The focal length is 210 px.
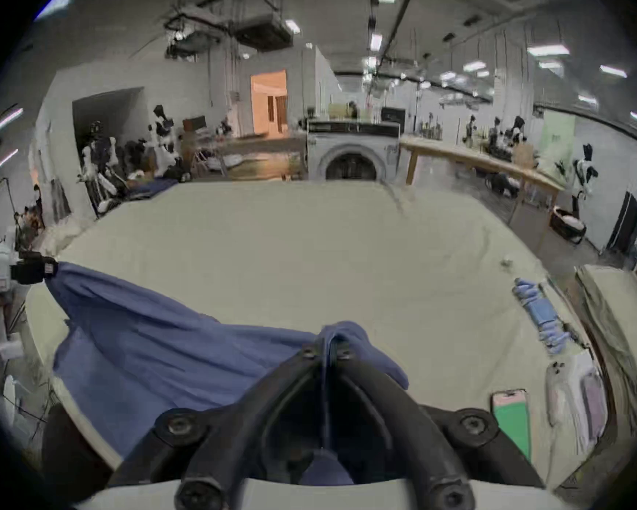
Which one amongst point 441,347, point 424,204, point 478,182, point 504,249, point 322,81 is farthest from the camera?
point 322,81

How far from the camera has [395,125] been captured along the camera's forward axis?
106.2cm

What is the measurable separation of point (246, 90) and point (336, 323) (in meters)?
6.983

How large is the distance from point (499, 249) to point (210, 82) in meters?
6.921

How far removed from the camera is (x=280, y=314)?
34.2 cm

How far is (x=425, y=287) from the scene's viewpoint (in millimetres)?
379

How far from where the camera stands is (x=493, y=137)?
306.6cm

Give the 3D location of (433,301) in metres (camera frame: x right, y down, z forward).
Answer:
(0.217, 0.090, 0.349)

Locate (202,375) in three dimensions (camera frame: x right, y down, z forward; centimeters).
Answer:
(-14.0, 14.5, 19.9)

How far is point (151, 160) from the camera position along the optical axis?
3.371 meters

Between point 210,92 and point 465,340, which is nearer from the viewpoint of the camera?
point 465,340

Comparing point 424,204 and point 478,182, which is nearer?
point 424,204

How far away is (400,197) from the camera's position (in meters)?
0.750

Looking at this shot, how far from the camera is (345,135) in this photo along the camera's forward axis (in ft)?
3.731

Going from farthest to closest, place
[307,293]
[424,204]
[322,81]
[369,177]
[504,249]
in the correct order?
[322,81] > [369,177] > [424,204] > [504,249] > [307,293]

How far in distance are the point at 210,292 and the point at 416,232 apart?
1.772 ft

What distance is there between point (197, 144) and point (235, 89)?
258.2 cm

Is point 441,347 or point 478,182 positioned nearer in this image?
point 441,347

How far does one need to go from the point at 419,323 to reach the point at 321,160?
4.007 feet

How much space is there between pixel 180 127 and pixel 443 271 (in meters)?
5.988

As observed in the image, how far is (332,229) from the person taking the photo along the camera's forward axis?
0.564m

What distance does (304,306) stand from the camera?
0.356 meters

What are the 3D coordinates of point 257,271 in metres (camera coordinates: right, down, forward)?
(-0.131, 0.036, 0.430)
